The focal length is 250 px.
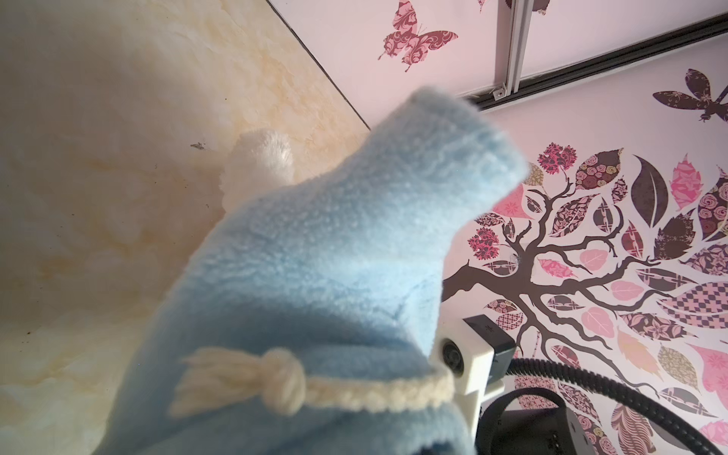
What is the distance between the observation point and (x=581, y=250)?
0.636 meters

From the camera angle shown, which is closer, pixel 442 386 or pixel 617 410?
pixel 442 386

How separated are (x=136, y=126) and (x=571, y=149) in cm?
88.1

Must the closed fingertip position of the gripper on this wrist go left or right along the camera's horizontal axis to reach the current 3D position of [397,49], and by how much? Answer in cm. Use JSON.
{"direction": "right", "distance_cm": 7.3}

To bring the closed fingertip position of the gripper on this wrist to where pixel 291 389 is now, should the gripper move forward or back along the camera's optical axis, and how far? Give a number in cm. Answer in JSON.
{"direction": "back", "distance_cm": 3.7}

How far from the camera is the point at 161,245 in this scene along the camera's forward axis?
220 millimetres

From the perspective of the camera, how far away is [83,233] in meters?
0.177

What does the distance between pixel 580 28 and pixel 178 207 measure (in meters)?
0.863

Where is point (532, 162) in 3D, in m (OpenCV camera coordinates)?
(0.460, -0.141, 0.713)

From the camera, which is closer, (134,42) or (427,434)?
(427,434)

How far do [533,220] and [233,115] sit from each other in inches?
28.75

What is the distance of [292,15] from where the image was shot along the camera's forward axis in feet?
1.593

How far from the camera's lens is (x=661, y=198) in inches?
23.33

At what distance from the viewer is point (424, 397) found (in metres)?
0.061

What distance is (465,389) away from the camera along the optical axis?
6.03 inches

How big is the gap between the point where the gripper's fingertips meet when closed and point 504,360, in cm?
11.4

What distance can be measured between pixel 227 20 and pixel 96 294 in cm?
33.1

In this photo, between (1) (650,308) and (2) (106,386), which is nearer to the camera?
(2) (106,386)

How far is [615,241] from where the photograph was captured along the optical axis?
2.007ft

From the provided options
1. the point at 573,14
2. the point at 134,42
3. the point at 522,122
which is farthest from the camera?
the point at 522,122

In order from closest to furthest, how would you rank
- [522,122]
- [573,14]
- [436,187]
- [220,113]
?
[436,187] < [220,113] < [573,14] < [522,122]

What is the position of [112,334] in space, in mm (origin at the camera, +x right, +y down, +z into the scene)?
(-183, 80, 182)

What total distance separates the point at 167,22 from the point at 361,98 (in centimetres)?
51.7

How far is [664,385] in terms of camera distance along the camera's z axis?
1.771 ft

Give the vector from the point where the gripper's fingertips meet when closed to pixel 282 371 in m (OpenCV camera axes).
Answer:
(-0.019, -0.017, -0.035)

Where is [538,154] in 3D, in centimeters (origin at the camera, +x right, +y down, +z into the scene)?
(47.7, -16.2, 71.0)

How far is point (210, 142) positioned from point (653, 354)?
91.5cm
